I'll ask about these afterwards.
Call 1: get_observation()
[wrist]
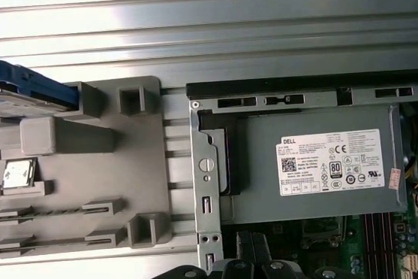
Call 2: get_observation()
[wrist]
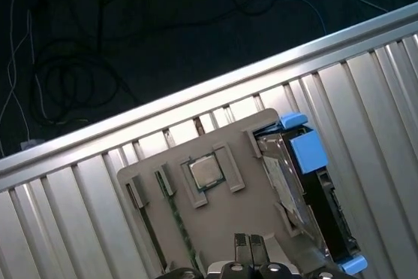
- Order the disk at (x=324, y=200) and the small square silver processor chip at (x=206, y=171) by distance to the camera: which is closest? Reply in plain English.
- Of the disk at (x=324, y=200) and the small square silver processor chip at (x=206, y=171), nearest the camera position is the disk.
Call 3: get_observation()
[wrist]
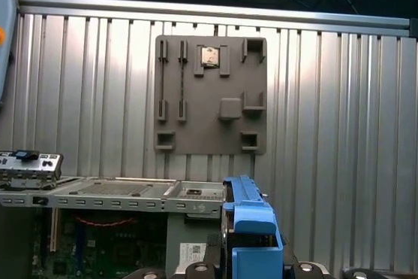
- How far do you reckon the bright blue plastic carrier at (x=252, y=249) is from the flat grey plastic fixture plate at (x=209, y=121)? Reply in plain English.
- In the real scene, the bright blue plastic carrier at (x=252, y=249) and the flat grey plastic fixture plate at (x=209, y=121) are separated by 44.0 cm, point to point.
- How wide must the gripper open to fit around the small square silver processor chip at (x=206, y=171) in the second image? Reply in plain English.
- The span of the small square silver processor chip at (x=206, y=171) in the second image from edge to edge is 3.2 cm.
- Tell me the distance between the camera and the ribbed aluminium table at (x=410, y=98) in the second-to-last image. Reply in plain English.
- The camera sees the ribbed aluminium table at (x=410, y=98) in the second-to-last image at a depth of 37.6 cm.
